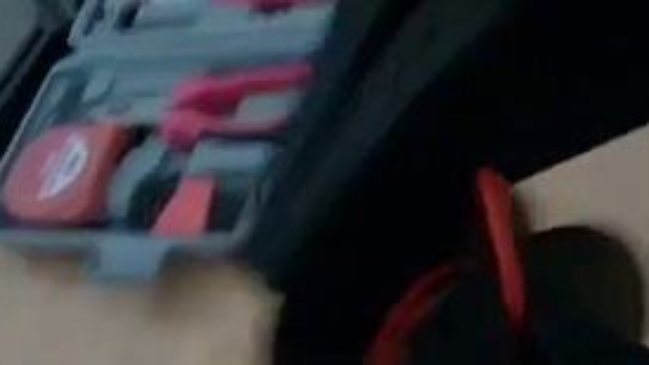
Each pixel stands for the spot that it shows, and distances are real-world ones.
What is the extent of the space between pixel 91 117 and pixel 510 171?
357mm

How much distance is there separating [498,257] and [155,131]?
13.67 inches

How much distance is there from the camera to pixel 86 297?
405 millimetres

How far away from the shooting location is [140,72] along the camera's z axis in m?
0.46

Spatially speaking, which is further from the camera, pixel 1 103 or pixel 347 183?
pixel 1 103

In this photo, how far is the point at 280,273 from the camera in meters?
0.12

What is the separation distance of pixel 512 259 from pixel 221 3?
0.39 meters

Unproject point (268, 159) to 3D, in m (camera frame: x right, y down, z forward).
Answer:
(-0.026, -0.011, 0.390)

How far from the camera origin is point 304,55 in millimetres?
420

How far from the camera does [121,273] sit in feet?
1.22

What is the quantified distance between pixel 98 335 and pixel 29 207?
7.7 cm

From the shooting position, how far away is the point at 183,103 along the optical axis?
426mm

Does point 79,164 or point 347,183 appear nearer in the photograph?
point 347,183

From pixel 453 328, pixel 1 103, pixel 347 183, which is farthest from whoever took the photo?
pixel 1 103

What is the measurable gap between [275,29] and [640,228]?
22.7cm

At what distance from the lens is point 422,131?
0.12 metres

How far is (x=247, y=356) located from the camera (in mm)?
355

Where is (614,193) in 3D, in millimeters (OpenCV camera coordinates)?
(132, 5, 335)

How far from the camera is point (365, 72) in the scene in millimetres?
126

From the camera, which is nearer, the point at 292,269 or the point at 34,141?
the point at 292,269

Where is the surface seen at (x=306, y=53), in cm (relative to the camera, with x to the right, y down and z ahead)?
(-0.8, -7.0, 42.0)

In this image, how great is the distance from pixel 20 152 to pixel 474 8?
0.38 meters

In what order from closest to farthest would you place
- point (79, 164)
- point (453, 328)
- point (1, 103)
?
point (453, 328)
point (79, 164)
point (1, 103)
